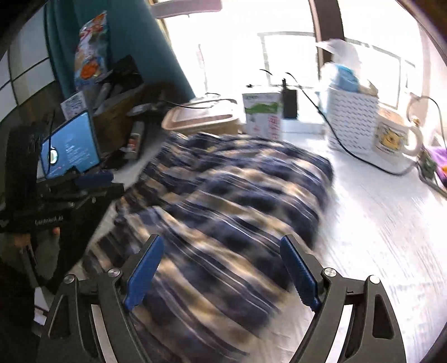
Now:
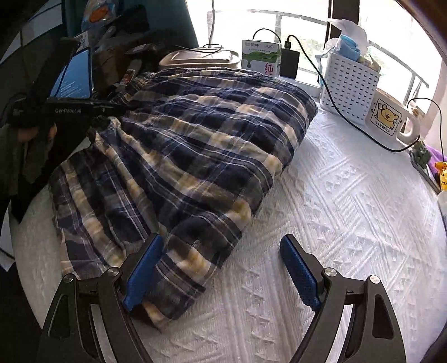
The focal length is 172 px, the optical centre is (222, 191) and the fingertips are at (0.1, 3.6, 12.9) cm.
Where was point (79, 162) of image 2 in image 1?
[107, 244]
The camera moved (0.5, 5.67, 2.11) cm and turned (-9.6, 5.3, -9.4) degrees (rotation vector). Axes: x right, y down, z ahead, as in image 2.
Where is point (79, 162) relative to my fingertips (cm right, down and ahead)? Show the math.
Same point in image 1: (107, 244)
Lens distortion: too large to triangulate
Depth by eye ~ 15.9 cm
Right of the camera ~ -18.0 cm
Down from the camera ~ -3.6 cm
From the fingertips = (right, down, depth) - fingertips = (-18.0, -3.6, 15.9) - (0.1, 3.6, 12.9) = (-18.1, -7.2, 3.0) cm
Is that point where the fingertips would close? no
